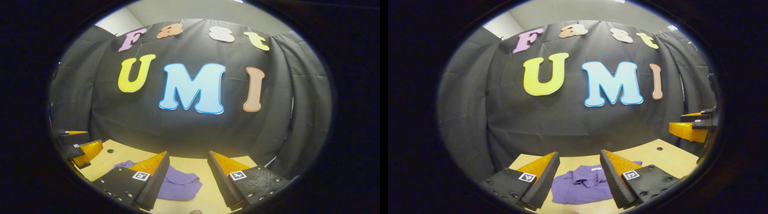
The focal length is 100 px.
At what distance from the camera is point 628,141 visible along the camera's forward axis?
0.589 m

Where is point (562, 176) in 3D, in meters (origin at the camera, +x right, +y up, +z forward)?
(-0.084, -0.412, 0.379)

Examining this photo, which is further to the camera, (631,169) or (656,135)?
(656,135)

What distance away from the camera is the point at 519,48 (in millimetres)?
622

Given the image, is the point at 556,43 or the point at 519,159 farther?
the point at 556,43

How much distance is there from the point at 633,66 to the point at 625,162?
67.7cm

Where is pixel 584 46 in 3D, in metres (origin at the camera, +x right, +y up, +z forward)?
(0.048, 0.542, 0.584)

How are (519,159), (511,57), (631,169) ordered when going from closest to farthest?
(631,169) → (519,159) → (511,57)

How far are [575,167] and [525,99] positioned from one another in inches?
23.33

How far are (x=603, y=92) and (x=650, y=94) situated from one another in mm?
362

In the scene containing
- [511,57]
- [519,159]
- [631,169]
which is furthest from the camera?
[511,57]

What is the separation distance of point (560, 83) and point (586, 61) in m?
0.260

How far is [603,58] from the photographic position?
1.853ft

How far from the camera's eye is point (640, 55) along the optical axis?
1.703ft

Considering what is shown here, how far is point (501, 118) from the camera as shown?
0.596 metres

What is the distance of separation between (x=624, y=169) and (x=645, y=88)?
66.4cm

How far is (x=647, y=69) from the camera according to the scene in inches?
20.31

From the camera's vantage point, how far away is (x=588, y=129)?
0.574m

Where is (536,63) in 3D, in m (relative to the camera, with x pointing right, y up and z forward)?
(-0.316, 0.382, 0.589)

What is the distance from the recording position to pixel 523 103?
1.883ft

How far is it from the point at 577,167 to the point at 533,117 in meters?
0.454

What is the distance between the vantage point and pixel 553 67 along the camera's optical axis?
0.588 metres
